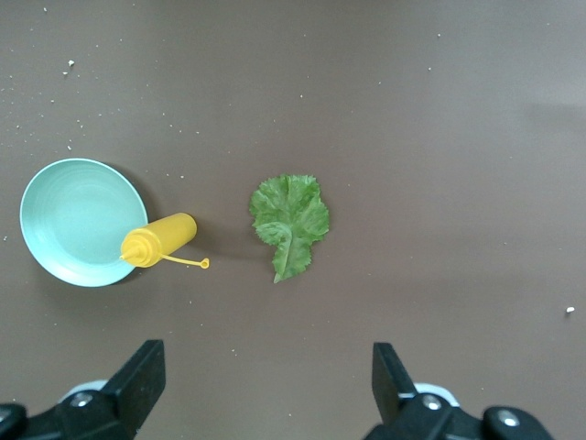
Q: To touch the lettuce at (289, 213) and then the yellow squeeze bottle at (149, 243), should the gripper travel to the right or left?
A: left
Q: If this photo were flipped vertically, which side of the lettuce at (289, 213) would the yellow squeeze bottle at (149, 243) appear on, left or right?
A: left
